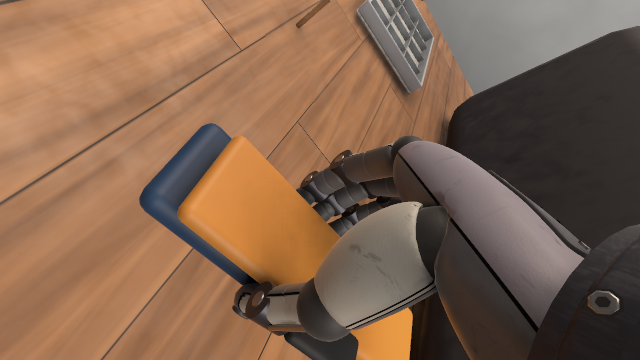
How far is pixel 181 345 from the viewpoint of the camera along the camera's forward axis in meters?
0.29

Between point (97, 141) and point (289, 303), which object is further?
point (97, 141)

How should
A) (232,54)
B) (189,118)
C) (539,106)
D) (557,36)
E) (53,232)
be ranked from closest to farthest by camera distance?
1. (53,232)
2. (189,118)
3. (232,54)
4. (539,106)
5. (557,36)

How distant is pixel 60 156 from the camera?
0.875 ft

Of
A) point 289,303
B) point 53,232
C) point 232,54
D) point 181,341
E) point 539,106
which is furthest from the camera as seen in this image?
point 539,106

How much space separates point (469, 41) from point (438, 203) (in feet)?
7.74

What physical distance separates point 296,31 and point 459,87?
1.09 metres

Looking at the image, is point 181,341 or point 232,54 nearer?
point 181,341

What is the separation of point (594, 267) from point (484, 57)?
2.42 metres

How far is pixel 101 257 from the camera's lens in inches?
10.47

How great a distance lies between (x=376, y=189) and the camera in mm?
155

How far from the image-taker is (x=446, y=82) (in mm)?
1293

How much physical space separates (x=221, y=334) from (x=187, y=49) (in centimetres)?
33.0

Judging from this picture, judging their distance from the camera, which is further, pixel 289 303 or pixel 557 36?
pixel 557 36

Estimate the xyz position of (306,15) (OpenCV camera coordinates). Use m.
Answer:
(-0.024, -0.296, 0.579)

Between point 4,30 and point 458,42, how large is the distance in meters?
2.29

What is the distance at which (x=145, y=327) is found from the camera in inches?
10.76

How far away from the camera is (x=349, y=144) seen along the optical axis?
0.60m

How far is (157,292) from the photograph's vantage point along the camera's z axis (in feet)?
0.95

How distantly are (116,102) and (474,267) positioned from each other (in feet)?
1.15

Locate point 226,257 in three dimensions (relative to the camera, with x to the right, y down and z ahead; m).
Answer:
(-0.036, 0.030, 0.125)

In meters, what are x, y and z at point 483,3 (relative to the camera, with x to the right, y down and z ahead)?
(0.972, -1.050, 1.911)

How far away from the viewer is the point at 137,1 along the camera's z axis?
1.199 ft
